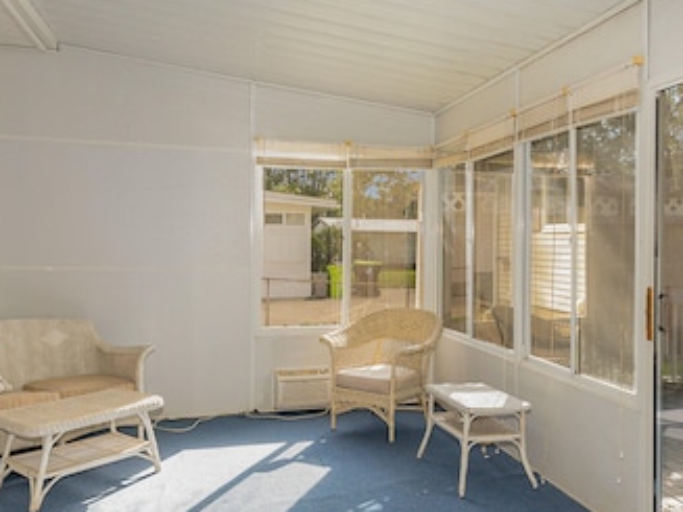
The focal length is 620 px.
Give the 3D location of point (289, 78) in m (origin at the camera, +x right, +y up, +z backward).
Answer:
(-0.40, 1.40, -4.94)

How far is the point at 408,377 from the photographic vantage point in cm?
447

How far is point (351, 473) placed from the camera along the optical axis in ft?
12.3

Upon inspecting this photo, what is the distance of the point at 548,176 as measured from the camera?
147 inches

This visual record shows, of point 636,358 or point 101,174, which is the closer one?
point 636,358

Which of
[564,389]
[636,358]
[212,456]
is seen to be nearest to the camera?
[636,358]

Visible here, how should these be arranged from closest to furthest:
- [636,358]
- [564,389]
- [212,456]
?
1. [636,358]
2. [564,389]
3. [212,456]

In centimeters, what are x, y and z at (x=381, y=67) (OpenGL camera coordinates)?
(29, 134, -442)

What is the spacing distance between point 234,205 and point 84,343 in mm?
1506

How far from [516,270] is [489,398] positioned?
879 millimetres

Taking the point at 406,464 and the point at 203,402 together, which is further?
the point at 203,402

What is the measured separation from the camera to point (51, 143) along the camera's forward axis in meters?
4.78

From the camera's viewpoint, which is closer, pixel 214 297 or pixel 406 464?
pixel 406 464

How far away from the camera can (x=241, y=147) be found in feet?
16.8

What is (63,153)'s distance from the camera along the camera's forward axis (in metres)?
4.80

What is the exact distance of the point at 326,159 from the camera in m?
5.23

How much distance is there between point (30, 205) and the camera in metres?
4.77

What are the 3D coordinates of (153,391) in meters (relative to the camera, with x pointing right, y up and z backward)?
(-1.43, -1.05, -4.95)

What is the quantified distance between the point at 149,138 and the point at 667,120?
12.2 feet

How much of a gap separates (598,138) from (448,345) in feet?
7.75

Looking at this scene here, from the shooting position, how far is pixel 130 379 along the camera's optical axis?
441 centimetres

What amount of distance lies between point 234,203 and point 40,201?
1398 millimetres

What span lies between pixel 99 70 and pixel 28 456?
2822 millimetres
